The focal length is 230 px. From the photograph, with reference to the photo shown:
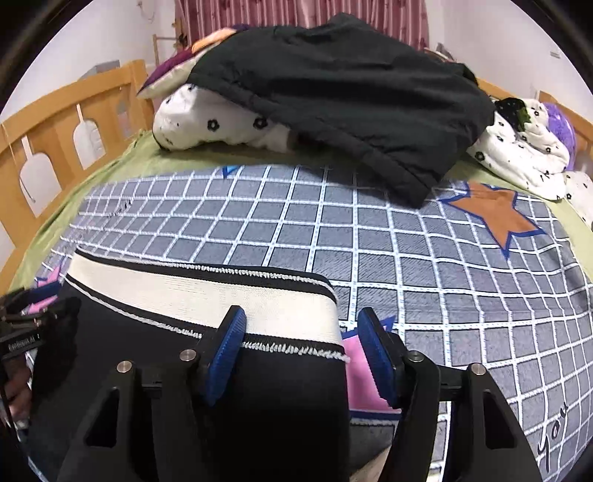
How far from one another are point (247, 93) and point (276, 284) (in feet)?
0.993

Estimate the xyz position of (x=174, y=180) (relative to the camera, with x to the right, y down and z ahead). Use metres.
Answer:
(-0.213, -0.122, 0.328)

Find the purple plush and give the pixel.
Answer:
(560, 130)

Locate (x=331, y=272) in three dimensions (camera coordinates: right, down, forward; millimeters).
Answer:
(28, 18, 208)

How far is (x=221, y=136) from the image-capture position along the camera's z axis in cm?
39.0

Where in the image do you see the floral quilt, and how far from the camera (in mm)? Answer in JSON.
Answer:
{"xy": [222, 122], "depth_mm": 363}

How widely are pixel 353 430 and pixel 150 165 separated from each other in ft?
2.171

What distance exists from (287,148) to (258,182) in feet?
0.397

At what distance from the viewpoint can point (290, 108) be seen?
10.57 inches

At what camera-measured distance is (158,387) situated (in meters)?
0.060

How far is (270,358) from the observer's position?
10.4 centimetres

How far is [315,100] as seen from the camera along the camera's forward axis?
0.262 metres

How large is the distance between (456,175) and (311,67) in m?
0.296

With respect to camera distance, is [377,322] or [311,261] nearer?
[377,322]

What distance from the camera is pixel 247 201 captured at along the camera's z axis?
292 mm

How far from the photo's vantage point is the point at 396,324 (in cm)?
16.8

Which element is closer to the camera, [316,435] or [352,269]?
[316,435]

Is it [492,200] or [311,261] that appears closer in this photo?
[311,261]

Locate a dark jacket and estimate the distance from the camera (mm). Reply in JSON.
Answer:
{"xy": [334, 100], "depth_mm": 258}

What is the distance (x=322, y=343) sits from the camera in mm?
108
